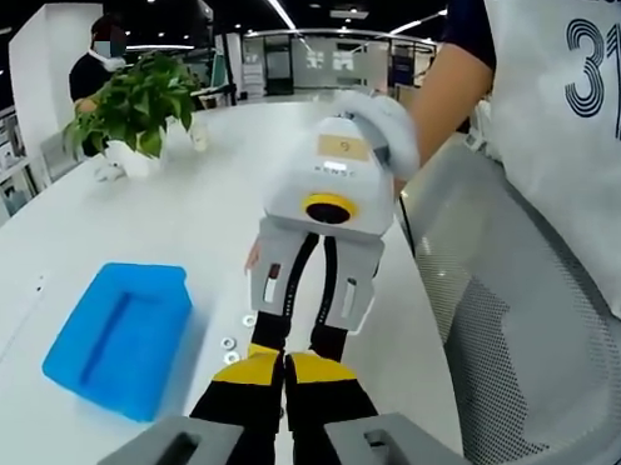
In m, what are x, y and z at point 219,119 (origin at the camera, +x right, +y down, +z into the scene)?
(-0.465, -0.602, 1.245)

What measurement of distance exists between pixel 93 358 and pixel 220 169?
0.53 m

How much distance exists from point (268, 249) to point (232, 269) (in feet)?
0.58

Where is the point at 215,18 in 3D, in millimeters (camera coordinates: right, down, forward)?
(-671, -1678, 1449)

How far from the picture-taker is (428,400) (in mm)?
188

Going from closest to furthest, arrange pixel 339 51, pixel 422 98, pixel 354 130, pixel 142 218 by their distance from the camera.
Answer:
pixel 354 130
pixel 422 98
pixel 142 218
pixel 339 51

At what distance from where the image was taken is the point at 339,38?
5188 millimetres

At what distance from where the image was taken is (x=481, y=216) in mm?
294

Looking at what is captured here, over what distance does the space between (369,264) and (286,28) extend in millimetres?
7128

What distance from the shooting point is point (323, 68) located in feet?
18.59

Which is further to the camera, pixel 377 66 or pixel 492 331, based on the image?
pixel 377 66

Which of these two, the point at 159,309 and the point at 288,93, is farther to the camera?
the point at 288,93

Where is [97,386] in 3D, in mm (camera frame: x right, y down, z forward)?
(-211, 159, 167)

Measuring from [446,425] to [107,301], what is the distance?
1.270 feet

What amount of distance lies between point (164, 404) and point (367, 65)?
22.998 feet

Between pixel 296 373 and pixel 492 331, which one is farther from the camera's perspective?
pixel 492 331

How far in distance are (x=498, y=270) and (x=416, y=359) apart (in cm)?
14.3

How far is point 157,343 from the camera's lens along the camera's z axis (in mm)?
191

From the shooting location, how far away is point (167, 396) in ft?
0.60

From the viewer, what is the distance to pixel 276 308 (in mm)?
164

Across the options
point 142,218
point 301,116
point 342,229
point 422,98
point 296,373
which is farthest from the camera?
point 301,116

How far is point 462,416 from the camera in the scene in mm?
186

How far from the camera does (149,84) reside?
45.4cm
